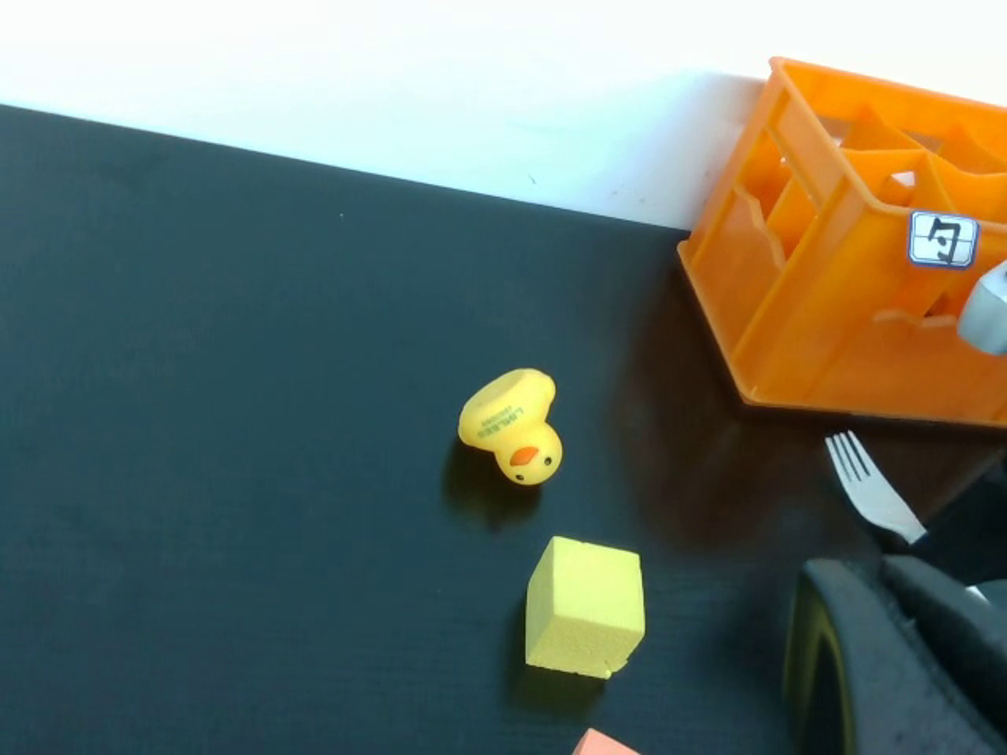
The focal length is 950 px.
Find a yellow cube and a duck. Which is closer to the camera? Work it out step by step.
Yellow cube: at (586, 589), depth ≈ 36.4 cm
Duck: at (501, 420), depth ≈ 42.1 cm
Compare the depths: 36.4 < 42.1
Closer to the camera: yellow cube
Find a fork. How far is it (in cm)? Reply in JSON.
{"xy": [872, 494], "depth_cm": 50.7}
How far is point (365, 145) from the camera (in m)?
0.590
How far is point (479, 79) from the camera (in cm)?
56.4
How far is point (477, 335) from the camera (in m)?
0.516
